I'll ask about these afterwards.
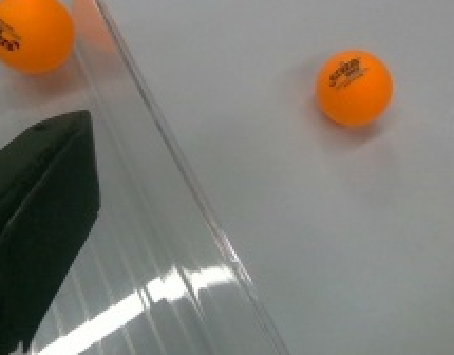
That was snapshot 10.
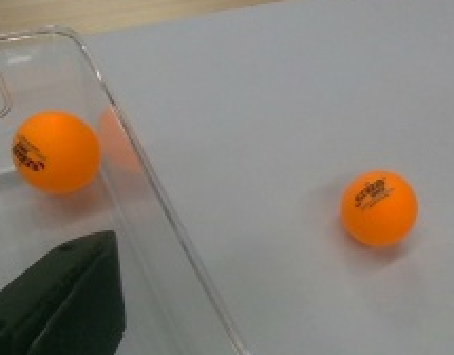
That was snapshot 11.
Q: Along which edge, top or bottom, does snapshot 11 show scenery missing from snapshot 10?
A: Top.
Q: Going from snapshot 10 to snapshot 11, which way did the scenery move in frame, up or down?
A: Down.
